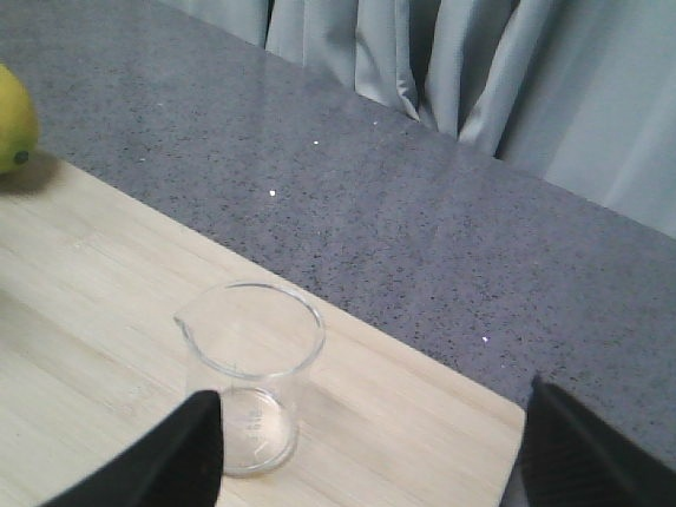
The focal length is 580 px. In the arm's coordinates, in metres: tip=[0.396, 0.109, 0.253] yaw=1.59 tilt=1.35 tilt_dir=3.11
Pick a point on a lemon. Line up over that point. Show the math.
Lemon: pixel (19, 126)
Going straight down, the gripper lands: below the picture
Error right in the picture ≈ -0.184 m
Error up in the picture ≈ 0.227 m
Picture right, in the arm's axes = (cos(yaw), sin(yaw)) = (cos(1.59), sin(1.59)) = (-0.019, 1.000)
Picture up, in the arm's axes = (-sin(yaw), cos(yaw)) = (-1.000, -0.019)
Move = error right × picture right + error up × picture up = -0.184 × (-0.019, 1.000) + 0.227 × (-1.000, -0.019) = (-0.224, -0.188) m
New position = tip + move = (0.396, 0.109) + (-0.224, -0.188) = (0.172, -0.079) m
Length of the move = √((-0.224)² + (-0.188)²) = 0.292 m
Lined up before moving (within 0.02 m)? 0.292 ≥ 0.02, so no
